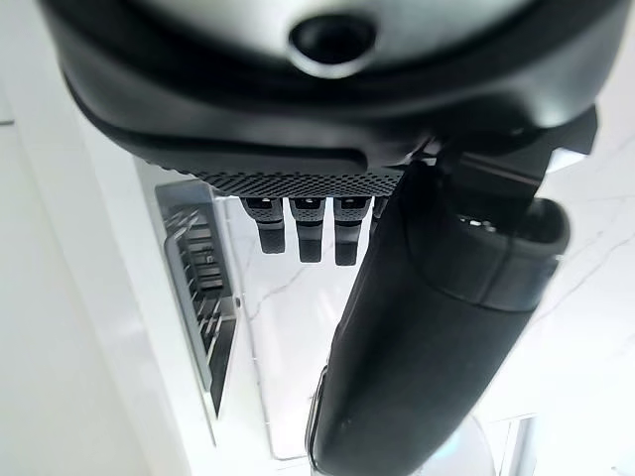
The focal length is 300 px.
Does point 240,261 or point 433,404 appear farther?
point 240,261

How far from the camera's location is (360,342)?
0.262 ft

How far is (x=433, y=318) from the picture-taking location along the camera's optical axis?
7.0 cm

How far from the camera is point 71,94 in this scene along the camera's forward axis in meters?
0.062

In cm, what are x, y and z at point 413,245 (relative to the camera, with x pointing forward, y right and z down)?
(6.7, 1.8, -0.1)

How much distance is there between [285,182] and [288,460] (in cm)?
125.2

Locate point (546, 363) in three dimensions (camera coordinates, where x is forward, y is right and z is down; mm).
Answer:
(1056, 757, 402)

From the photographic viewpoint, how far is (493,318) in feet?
0.219

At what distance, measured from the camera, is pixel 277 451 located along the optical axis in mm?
1046

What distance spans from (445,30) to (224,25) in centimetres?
3.5

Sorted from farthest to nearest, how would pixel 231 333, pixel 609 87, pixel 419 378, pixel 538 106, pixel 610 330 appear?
1. pixel 610 330
2. pixel 609 87
3. pixel 231 333
4. pixel 419 378
5. pixel 538 106

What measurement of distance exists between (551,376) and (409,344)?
1345 millimetres

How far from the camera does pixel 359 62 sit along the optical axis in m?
0.051

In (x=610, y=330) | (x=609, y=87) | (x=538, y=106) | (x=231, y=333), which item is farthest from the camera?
(x=610, y=330)

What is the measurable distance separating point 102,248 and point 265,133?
0.284m

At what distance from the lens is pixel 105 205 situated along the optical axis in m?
0.245

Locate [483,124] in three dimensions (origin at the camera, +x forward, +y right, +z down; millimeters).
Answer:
(57, 29, -24)

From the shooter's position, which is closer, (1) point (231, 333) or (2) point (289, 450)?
(1) point (231, 333)

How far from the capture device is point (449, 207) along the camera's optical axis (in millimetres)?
60

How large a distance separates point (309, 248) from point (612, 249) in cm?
115.9

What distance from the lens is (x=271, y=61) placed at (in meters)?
0.053

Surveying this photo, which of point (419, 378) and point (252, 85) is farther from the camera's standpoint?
point (419, 378)

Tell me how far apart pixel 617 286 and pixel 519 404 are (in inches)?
21.00
